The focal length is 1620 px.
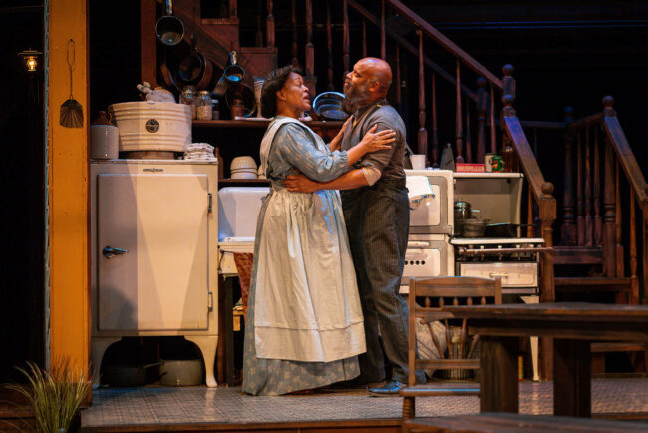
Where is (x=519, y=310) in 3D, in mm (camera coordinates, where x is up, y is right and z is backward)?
(-275, 571, -4727)

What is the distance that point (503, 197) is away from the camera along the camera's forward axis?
1191cm

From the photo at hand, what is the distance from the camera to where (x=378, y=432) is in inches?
290

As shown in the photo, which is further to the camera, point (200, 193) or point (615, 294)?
point (615, 294)

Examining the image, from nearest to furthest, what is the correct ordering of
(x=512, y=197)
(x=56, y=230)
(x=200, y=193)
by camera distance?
(x=56, y=230), (x=200, y=193), (x=512, y=197)

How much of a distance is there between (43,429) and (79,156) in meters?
1.60

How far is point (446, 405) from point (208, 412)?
49.6 inches

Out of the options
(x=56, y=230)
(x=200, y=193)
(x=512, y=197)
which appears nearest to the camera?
(x=56, y=230)

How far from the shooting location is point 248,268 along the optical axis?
954 centimetres

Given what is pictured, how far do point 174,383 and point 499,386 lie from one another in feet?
16.8

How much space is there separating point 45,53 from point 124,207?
1.64 metres

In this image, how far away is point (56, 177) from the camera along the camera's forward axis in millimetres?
8328

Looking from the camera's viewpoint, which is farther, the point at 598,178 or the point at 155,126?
the point at 598,178

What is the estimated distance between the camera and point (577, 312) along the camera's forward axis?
455 centimetres

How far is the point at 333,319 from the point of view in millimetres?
8695

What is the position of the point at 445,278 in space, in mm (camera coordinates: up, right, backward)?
(-270, 524, -7020)

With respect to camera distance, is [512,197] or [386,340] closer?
[386,340]

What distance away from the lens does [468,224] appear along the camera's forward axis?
10.8 m

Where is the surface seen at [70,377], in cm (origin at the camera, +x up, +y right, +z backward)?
(-81, -127, -812)

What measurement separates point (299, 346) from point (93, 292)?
5.48 ft

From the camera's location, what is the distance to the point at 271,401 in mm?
8383

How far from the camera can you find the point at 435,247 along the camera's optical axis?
412 inches

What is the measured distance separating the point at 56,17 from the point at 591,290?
5.00 m
